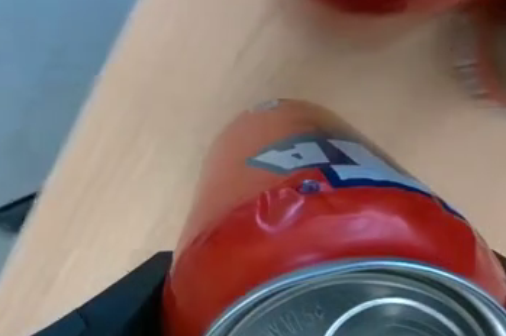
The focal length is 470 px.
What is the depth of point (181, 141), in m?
0.200
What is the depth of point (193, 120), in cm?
19.8
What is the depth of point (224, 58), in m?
0.192
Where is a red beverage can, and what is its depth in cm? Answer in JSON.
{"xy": [339, 294], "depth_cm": 6.5}
